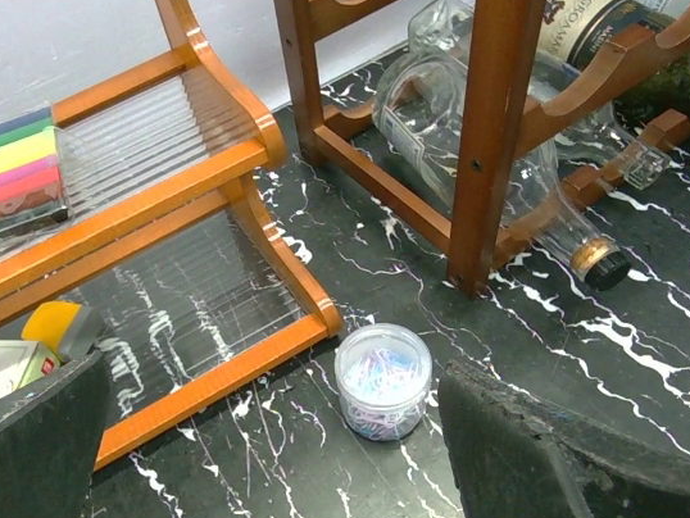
Which side of the black cap at (607,273) do I nudge, left or right, so it ends up closer to the middle of the image? right
If the wine rack at (513,121) swapped spots with whatever lies at the centre of the frame, would the centre item head right or left? right
